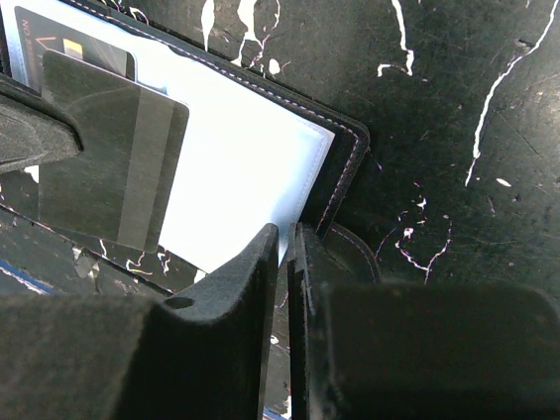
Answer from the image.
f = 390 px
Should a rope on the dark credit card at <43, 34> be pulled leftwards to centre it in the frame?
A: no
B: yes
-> A
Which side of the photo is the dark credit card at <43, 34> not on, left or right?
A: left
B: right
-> B
